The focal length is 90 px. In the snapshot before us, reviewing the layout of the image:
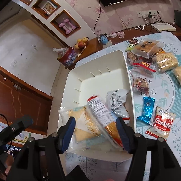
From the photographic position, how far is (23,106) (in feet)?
4.51

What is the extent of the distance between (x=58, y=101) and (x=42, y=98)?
1.638 feet

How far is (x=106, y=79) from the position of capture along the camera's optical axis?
341 millimetres

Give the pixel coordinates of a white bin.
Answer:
(124, 61)

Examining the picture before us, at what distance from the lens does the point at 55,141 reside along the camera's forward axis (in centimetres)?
6.8

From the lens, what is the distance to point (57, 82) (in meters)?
2.16

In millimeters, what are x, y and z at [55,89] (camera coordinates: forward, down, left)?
(2037, -28, 881)

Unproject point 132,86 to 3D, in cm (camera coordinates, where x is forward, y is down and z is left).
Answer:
(22.5, -1.4, -12.0)

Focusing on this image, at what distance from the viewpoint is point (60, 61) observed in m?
1.01

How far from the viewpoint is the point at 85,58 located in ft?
1.74

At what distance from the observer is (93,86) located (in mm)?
369

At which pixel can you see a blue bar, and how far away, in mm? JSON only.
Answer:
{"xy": [147, 108], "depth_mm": 191}

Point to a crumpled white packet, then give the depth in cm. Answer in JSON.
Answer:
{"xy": [116, 100], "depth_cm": 22.9}

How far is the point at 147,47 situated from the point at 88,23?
1145 mm

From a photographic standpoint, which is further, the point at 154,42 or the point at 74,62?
the point at 74,62

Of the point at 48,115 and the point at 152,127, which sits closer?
the point at 152,127

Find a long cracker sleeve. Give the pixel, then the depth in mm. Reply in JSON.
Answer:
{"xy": [102, 112], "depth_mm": 213}

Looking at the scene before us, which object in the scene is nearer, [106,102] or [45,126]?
[106,102]

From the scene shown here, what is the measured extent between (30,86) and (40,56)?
2.891 ft

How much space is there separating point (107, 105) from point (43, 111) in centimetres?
199.7

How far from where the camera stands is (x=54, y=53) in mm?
2296
